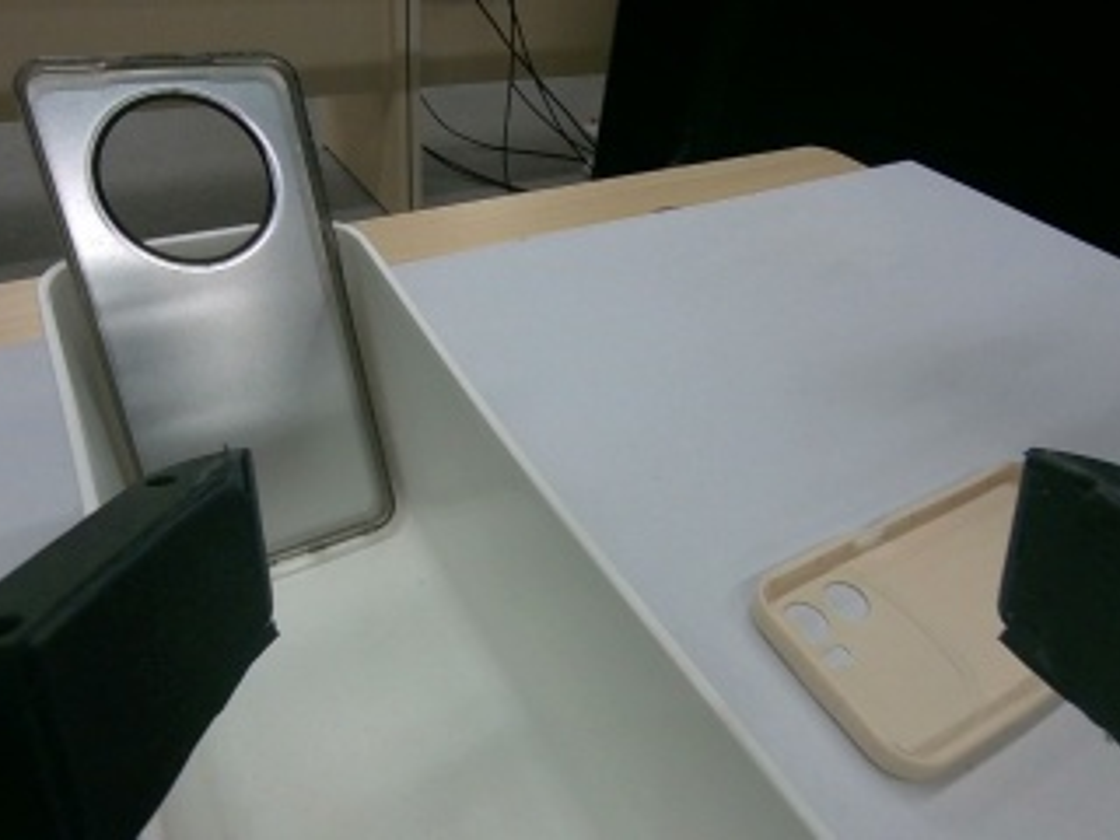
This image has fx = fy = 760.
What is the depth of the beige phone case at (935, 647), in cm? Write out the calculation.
Physical size: about 9.2 cm
Endpoints: (880, 527), (984, 753)
Size in the image = sqrt((984 - 880)^2 + (753 - 527)^2) = 249 px
Depth = focal length * physical size / size in the image = 760 * 9.2 / 249 = 28.1 cm
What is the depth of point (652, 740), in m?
0.169
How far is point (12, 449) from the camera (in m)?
0.298
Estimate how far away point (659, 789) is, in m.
0.173
